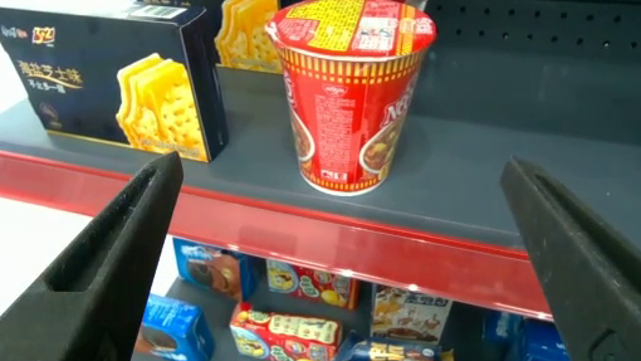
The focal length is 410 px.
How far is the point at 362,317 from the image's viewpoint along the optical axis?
61.1cm

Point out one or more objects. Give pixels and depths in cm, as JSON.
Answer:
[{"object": "black biscuit box", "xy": [113, 79], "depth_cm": 26.8}]

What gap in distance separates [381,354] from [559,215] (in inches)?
14.81

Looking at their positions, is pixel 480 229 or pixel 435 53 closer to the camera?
pixel 480 229

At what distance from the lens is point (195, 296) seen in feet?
2.101

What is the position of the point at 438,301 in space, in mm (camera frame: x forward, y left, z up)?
(534, -153, -157)

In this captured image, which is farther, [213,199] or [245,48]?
[245,48]

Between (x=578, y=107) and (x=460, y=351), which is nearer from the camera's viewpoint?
(x=578, y=107)

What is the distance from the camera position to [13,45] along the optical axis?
276 mm

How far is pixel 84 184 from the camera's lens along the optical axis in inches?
11.62

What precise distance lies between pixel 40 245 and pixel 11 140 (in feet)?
4.391

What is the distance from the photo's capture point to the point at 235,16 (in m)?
0.370

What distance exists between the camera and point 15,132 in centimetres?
31.6

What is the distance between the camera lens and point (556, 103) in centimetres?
35.6

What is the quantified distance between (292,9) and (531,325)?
0.454 meters

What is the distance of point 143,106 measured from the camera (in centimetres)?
27.4

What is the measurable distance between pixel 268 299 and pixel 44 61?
1.520ft

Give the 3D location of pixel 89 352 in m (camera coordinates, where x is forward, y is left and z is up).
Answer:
(0.070, 0.041, -0.030)
